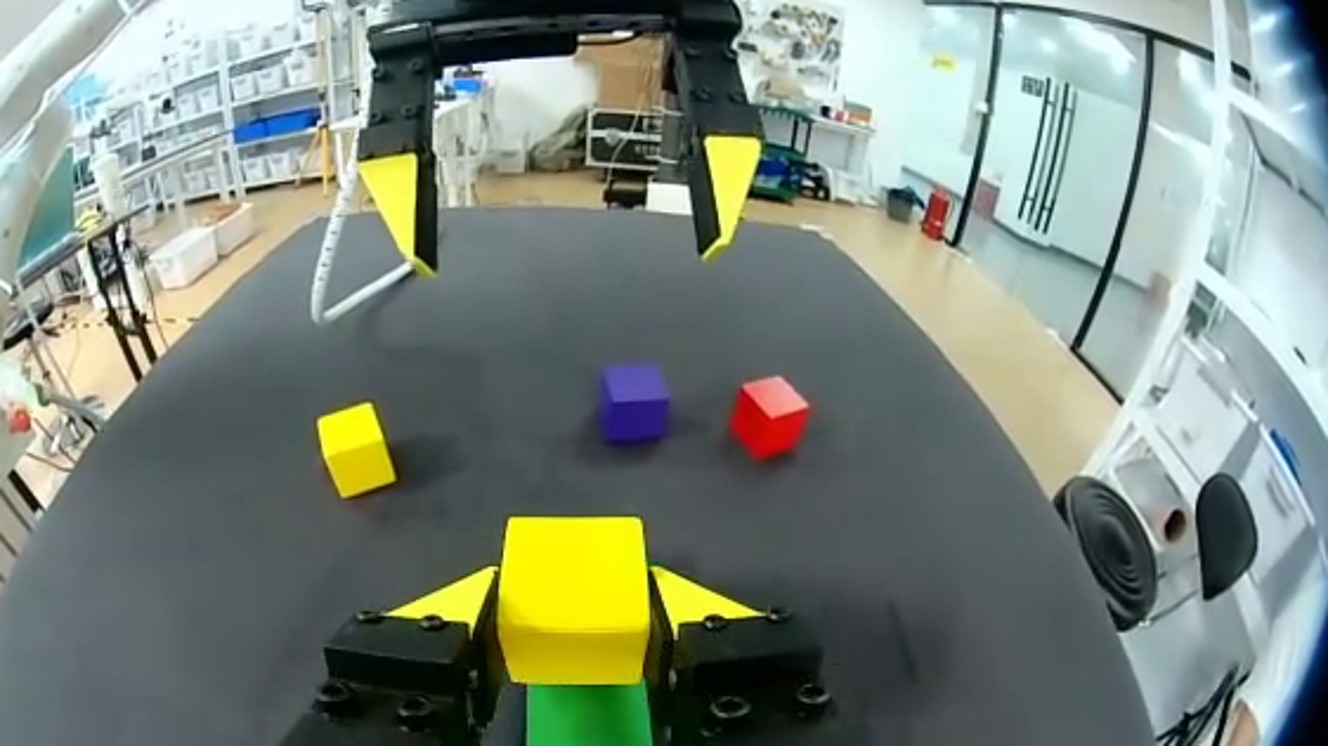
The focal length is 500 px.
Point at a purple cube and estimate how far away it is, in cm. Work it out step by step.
Location: (636, 400)
Edges: (634, 367), (634, 442)
Apparent size = 442 - 367 = 75 px
Physical size ~ 4.0 cm
Distance from the camera = focal length * physical size / apparent size = 500 * 4.0 / 75 = 26.7 cm
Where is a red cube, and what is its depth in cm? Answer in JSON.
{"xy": [769, 421], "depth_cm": 24.7}
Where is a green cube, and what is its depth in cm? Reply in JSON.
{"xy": [589, 730], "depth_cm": 11.2}
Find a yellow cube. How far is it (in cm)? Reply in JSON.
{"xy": [573, 577], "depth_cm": 10.0}
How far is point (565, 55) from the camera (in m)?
0.162
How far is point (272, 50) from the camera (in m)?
2.894
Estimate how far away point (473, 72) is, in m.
3.021
